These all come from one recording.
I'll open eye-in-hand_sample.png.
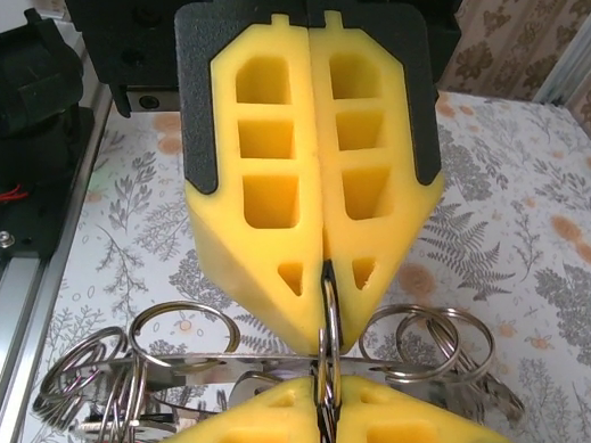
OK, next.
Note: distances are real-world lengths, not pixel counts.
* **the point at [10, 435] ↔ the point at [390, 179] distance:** 0.330 m.
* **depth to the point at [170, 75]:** 0.125 m.
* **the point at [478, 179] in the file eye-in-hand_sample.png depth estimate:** 0.563 m.
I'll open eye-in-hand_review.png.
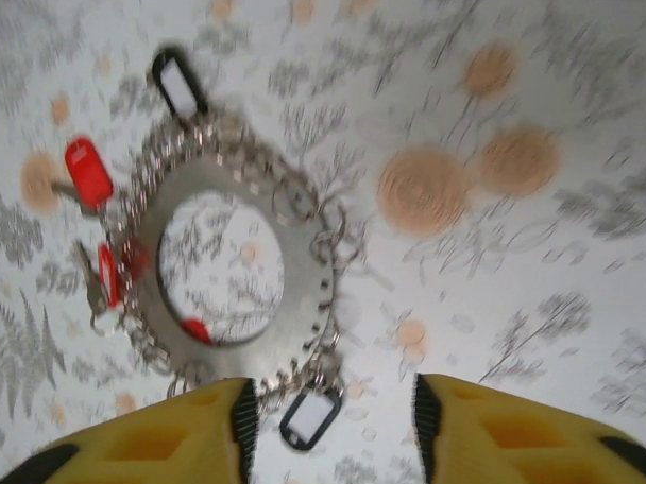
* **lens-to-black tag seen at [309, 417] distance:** 0.219 m.
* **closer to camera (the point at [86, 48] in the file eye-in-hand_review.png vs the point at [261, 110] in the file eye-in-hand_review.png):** The point at [261, 110] in the file eye-in-hand_review.png.
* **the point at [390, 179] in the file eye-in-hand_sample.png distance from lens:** 0.089 m.
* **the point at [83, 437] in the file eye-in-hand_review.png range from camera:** 0.067 m.
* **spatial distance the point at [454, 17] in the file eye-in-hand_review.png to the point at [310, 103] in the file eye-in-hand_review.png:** 0.073 m.
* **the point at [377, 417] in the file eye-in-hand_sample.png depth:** 0.071 m.
